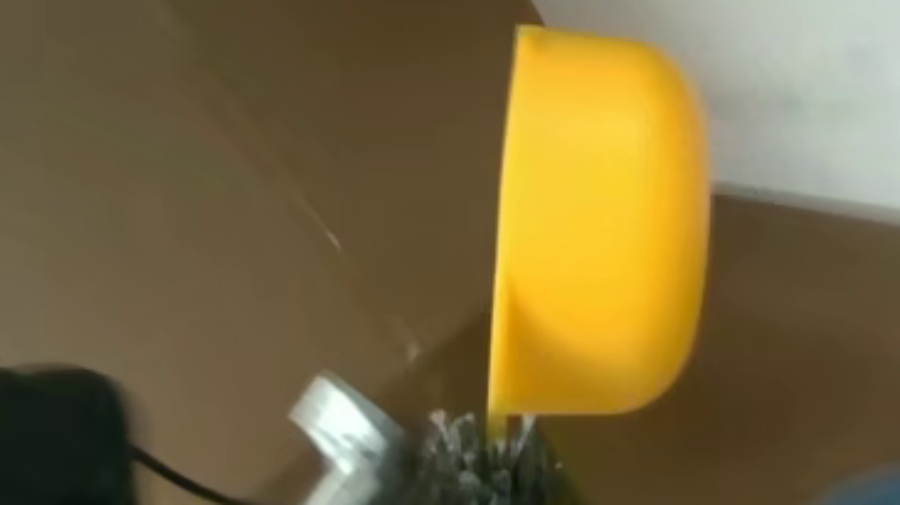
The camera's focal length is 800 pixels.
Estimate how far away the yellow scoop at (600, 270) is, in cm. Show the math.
Physical span ~ 4.8 cm
Endpoints: (591, 413), (615, 40)
Apparent span = sqrt((615 - 591)**2 + (413 - 40)**2) = 374 px
Depth = focal length * physical span / apparent span = 800 * 4.8 / 374 = 10.3 cm
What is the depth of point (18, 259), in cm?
89.1
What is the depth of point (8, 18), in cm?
87.6
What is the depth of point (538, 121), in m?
0.097
